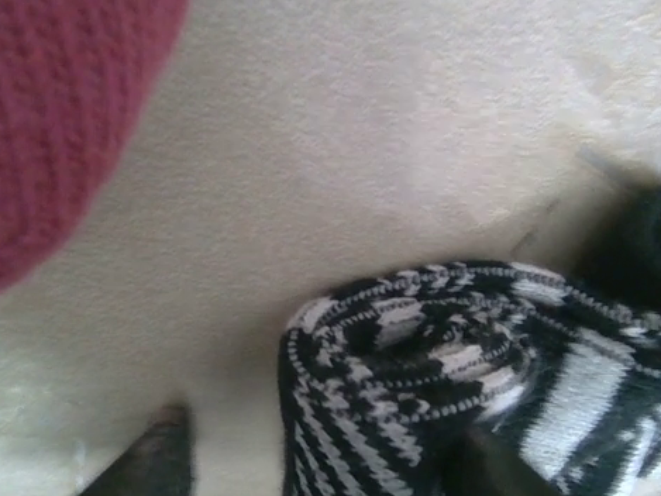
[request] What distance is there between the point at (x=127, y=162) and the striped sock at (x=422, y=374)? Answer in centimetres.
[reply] Estimated: 4.7 centimetres.
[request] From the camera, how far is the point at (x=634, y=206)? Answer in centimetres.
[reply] Estimated at 11.2 centimetres.
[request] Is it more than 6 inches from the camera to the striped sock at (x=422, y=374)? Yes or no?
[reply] no
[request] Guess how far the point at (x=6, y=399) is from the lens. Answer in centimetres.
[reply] The point at (x=6, y=399) sits about 7.8 centimetres away.
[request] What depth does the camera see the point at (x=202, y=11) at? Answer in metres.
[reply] It's roughly 0.060 metres from the lens.
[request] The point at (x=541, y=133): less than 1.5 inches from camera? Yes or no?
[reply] no
